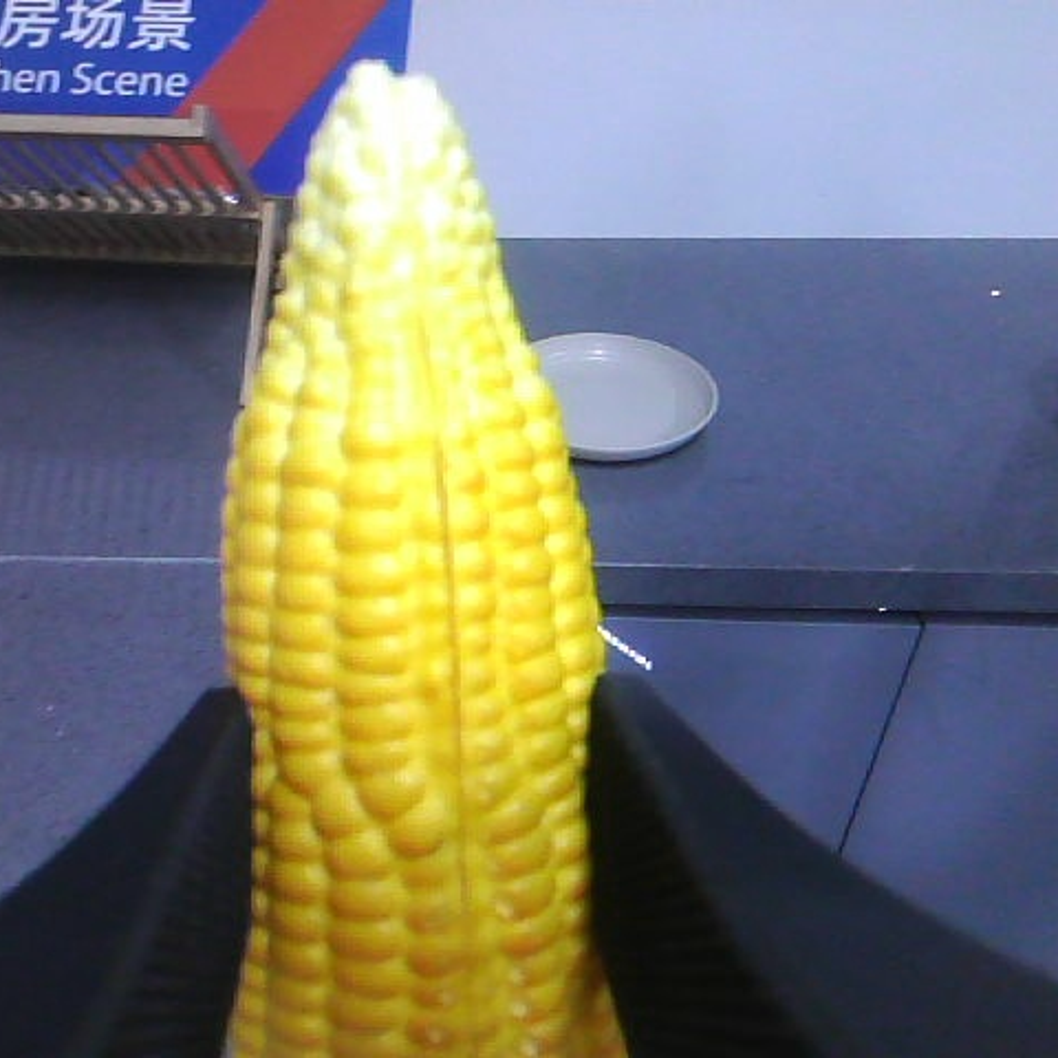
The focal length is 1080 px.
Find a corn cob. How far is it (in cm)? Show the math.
Location: (411, 611)
Edge pixels: (225, 566), (589, 558)
Size in pixels = sqrt((589 - 225)^2 + (566 - 558)^2) = 364 px
Real size: about 3.9 cm
Distance = focal length * real size / size in pixels = 1080 * 3.9 / 364 = 11.6 cm
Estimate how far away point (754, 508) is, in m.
0.864
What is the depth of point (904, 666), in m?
0.806
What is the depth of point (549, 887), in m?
0.077
